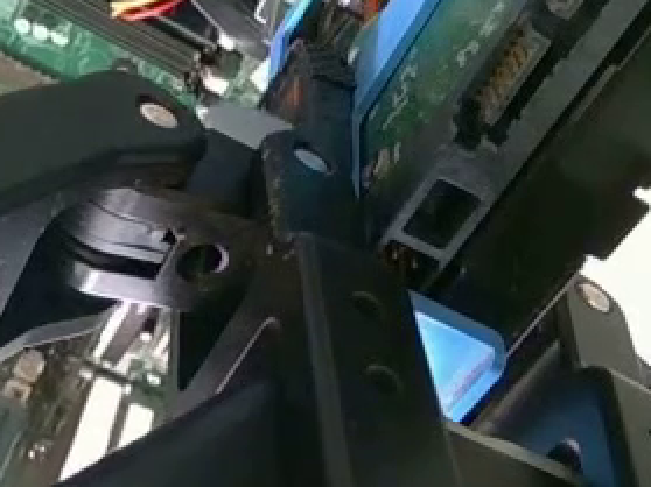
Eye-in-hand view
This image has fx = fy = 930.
depth at pixel x=220, y=332 - 11 cm.
depth of pixel x=495, y=22 - 11 cm.
farther of pixel x=397, y=408 and pixel x=647, y=306 - Pixel x=647, y=306.
closest between pixel x=141, y=96 and pixel x=61, y=399 - Pixel x=141, y=96.
pixel x=215, y=182 depth - 11 cm.
line length pixel x=215, y=182 to pixel x=220, y=332 - 2 cm.
measured distance pixel x=397, y=408 to pixel x=141, y=96 - 5 cm.
